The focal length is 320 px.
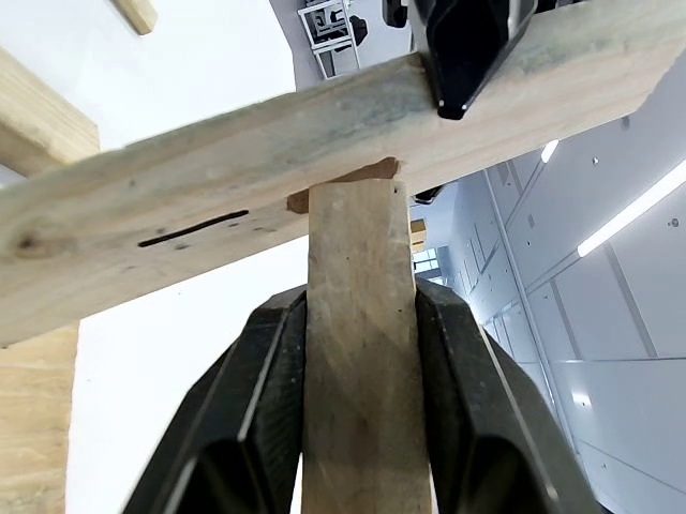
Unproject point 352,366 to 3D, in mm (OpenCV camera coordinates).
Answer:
(-1, 22, 76)

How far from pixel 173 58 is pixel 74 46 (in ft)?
0.358

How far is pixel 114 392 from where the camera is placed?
0.524 ft

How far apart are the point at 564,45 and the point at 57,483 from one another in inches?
8.77

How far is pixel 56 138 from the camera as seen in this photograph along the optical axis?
0.142 metres

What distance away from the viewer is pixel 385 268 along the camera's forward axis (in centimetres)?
8.5

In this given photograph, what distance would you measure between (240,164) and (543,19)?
8.1 cm

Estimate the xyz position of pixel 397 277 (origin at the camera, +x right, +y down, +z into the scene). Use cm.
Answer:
(1.1, 0.1, 8.4)

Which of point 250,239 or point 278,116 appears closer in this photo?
point 278,116

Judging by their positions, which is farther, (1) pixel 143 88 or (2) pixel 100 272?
(1) pixel 143 88

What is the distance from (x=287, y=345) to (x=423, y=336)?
31 millimetres

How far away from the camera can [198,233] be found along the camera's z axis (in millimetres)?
89

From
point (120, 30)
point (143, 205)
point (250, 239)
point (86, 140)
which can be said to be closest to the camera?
point (143, 205)

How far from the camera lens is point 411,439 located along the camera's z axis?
71 millimetres

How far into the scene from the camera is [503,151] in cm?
10.6

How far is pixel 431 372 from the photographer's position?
2.66 inches

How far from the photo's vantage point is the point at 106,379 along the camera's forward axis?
0.517 feet

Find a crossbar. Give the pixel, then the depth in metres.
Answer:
[360,245], 0.088 metres
